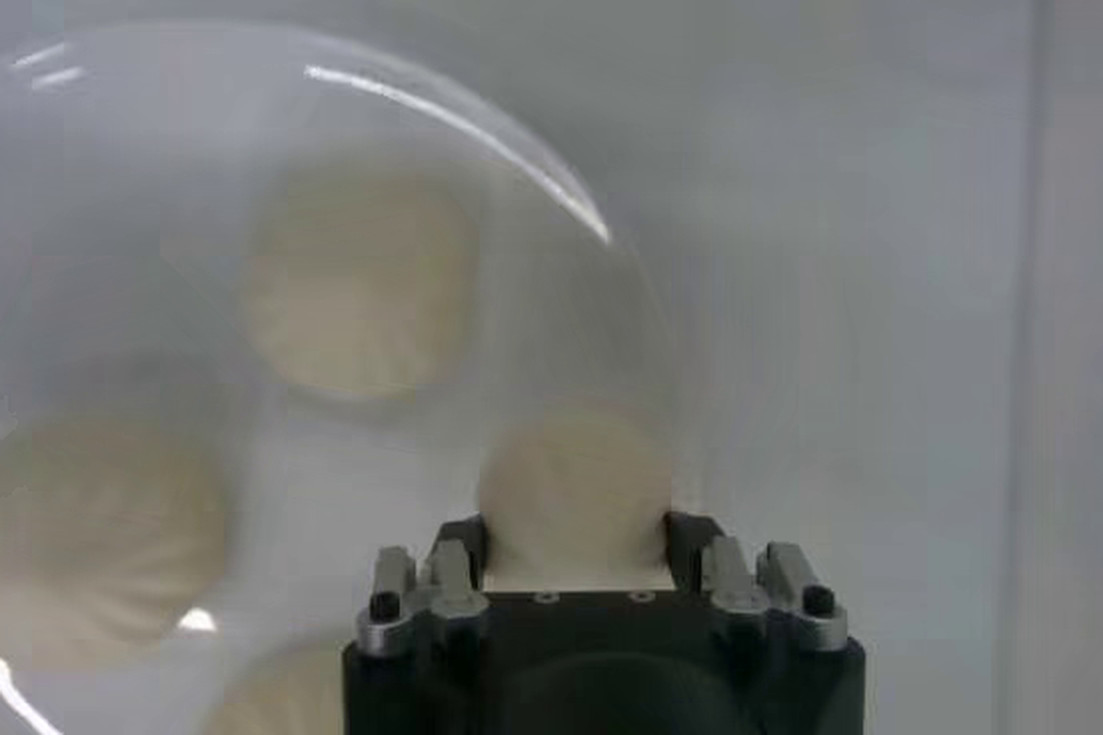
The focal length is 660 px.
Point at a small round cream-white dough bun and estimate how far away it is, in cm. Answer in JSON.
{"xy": [78, 534], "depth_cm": 20.2}
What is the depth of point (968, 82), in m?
0.311
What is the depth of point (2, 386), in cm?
21.1
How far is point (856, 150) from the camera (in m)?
0.296
